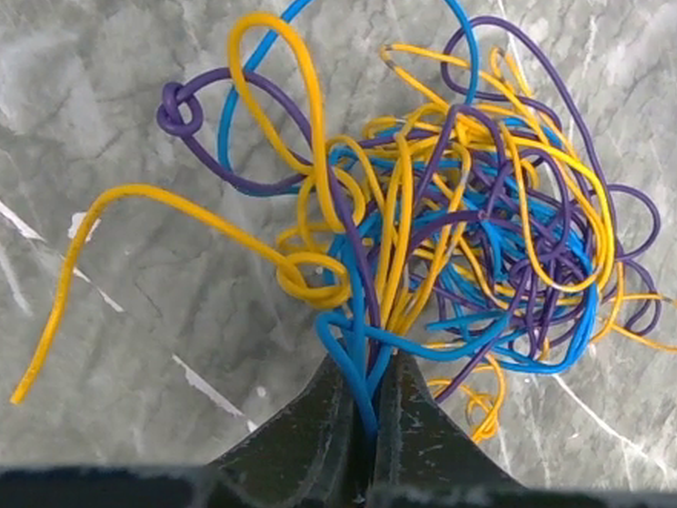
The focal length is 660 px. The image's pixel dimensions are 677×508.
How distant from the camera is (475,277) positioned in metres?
0.18

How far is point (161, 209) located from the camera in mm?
167

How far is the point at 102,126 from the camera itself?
16.0 cm

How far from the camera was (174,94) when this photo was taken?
165 mm

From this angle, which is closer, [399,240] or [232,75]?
[399,240]

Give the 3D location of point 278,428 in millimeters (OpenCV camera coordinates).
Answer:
(-8, 25, 95)

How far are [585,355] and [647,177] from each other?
7.2 cm

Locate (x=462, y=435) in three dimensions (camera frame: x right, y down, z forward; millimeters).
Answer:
(17, 25, 90)

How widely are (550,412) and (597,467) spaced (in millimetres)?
36

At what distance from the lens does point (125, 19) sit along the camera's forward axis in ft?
0.53

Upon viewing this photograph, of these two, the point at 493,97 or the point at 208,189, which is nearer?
the point at 208,189

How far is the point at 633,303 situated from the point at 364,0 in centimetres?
14.8

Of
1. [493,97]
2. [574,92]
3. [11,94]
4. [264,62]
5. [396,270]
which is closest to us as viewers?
[396,270]

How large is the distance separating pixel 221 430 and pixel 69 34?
10.1 centimetres

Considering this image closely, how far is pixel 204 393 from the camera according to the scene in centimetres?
17.3

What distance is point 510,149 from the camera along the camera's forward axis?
0.558ft

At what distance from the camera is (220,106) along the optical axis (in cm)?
17.1

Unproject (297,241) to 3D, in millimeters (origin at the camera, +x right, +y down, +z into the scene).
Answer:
(-11, -3, 181)

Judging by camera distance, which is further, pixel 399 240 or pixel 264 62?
pixel 264 62

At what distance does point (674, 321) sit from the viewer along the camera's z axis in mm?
253

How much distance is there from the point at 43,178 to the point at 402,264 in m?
0.08

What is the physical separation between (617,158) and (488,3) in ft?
0.25

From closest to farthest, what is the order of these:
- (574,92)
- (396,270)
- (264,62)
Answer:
(396,270)
(264,62)
(574,92)
